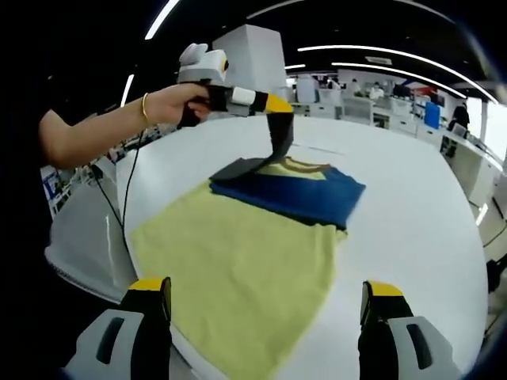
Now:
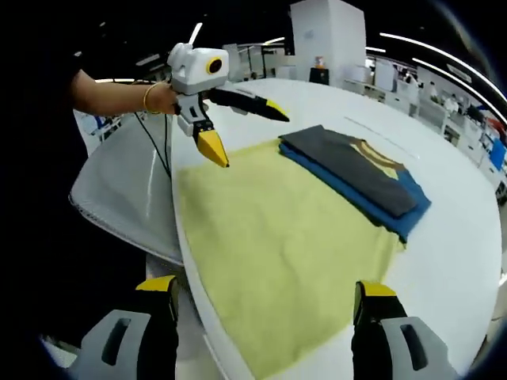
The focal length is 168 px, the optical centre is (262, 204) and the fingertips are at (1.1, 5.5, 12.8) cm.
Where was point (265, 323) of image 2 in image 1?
[234, 338]
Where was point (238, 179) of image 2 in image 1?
[180, 225]
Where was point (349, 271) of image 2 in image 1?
[296, 272]
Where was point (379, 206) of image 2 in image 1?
[309, 208]
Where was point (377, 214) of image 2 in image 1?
[309, 215]
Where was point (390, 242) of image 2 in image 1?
[328, 234]
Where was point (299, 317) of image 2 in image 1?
[264, 326]
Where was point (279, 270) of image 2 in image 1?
[232, 290]
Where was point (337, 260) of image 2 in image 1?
[281, 267]
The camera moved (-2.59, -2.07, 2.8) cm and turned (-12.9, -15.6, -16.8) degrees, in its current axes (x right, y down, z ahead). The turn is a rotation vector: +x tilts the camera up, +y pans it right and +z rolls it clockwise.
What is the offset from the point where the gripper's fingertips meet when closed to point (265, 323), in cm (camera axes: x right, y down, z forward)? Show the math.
Same point in image 1: (234, 338)
Lens distortion: too large to triangulate
Depth by eye ≈ 13.7 cm
Right of the camera ≈ 0.3 cm
Down from the camera ≈ 11.9 cm
From the fingertips = (right, down, depth) - fingertips = (0.3, 11.9, 13.7) - (1.1, 5.5, 12.8) = (-0.8, 6.4, 0.9) cm
Is that point where the fingertips would close? no
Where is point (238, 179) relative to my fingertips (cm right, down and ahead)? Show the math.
Same point in image 1: (180, 225)
Lens distortion: small
Corrected for the turn = (180, 225) rotated by (12.9, 15.6, 16.8) degrees = (233, 171)
Disparity in y = 171 - 179 = -8 px, too small to triangulate
Depth by eye ≈ 29.3 cm
Right of the camera = (x - centre x) × depth / focal length = (238 - 262) × 29.3 / 168 = -4.2 cm
Down from the camera = (y - centre y) × depth / focal length = (179 - 204) × 29.3 / 168 = -4.4 cm
From the fingertips = (right, down, depth) - fingertips = (-4.2, -4.4, 29.3) - (1.1, 5.5, 12.8) = (-5.3, -9.9, 16.5) cm
Is that point where the fingertips would close? no
